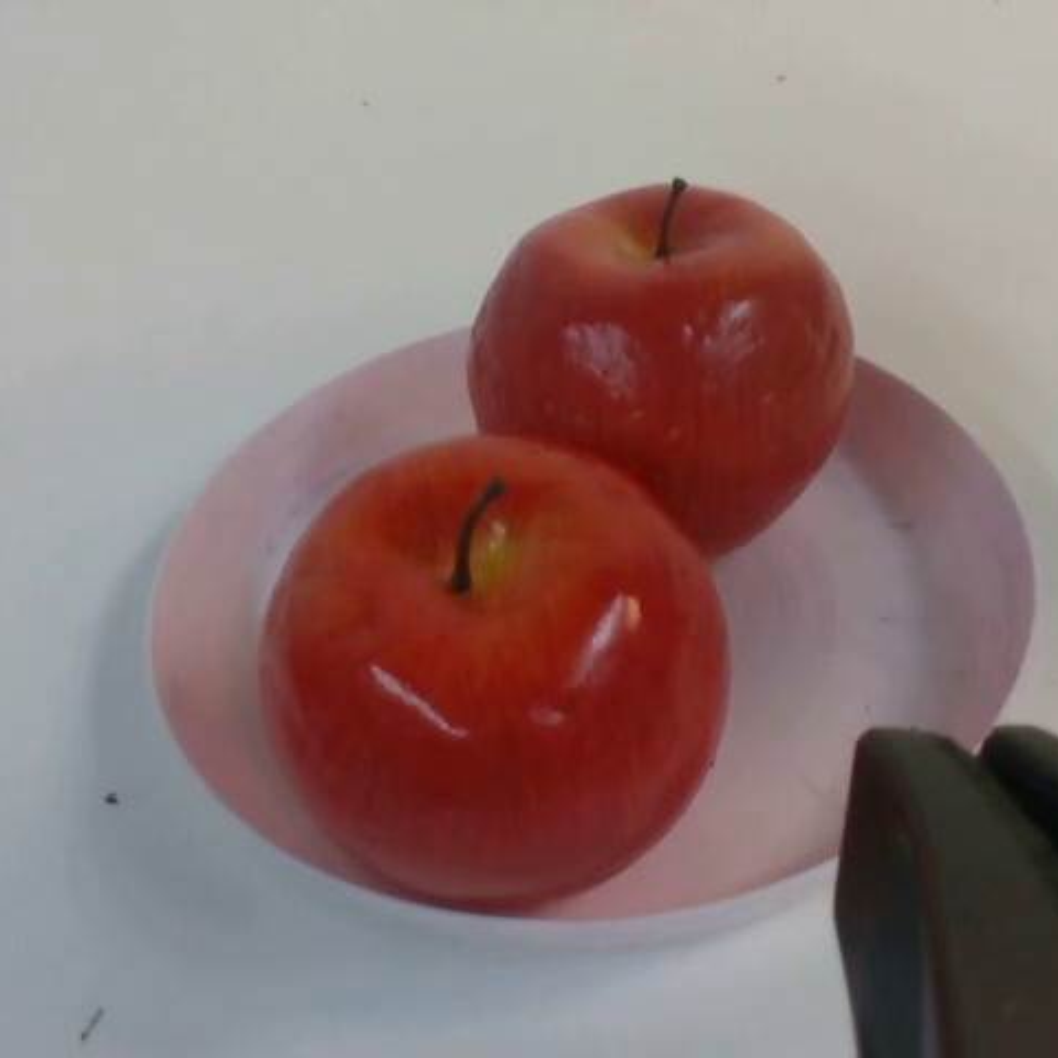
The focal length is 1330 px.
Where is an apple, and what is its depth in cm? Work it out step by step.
Location: (499, 666)
Endpoints: (328, 505), (658, 836)
Apparent size = √((658 - 328)² + (836 - 505)²) = 467 px
Real size ≈ 8.0 cm
Depth = focal length · real size / apparent size = 1330 · 8.0 / 467 = 22.8 cm
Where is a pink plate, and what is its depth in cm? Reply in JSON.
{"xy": [880, 607], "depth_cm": 28.9}
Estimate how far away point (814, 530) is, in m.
0.31
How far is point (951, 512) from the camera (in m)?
0.30
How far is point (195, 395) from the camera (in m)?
0.39
